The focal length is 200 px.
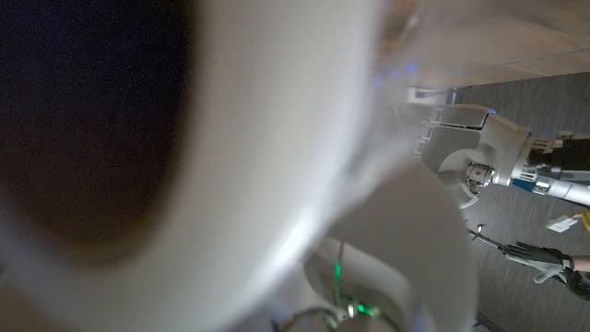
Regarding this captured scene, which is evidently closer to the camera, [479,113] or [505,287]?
[479,113]

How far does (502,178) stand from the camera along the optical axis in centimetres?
22.5

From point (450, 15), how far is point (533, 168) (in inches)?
6.91

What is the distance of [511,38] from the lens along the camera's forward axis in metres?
0.288

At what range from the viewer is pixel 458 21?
0.808 feet

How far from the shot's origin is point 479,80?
22.04 inches

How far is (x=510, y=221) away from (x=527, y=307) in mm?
619

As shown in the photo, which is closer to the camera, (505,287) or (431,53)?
(431,53)

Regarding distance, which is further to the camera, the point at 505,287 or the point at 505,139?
the point at 505,287

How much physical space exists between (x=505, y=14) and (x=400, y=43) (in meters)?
0.116

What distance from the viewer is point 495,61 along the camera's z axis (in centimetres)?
39.1

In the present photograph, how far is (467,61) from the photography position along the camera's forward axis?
1.302 ft

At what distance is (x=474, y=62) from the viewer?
1.317 ft

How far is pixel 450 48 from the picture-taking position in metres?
0.332

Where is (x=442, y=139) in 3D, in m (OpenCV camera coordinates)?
(0.199, -0.038, 0.268)

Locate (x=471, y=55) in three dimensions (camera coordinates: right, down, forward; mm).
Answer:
(321, -190, 364)

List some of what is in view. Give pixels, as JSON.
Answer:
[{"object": "roll", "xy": [267, 120]}]

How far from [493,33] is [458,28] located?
0.059 m
